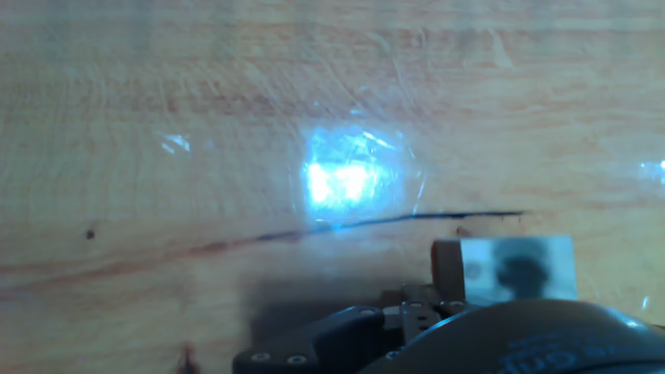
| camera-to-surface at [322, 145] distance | 25.8 cm. |
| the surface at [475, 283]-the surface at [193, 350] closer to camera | The surface at [475, 283]. |
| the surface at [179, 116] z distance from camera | 25.6 cm. |
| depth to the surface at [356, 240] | 25.5 cm. |
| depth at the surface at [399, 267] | 25.5 cm. |
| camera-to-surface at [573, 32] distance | 27.0 cm. |
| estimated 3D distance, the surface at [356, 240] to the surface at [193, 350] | 10.3 cm. |
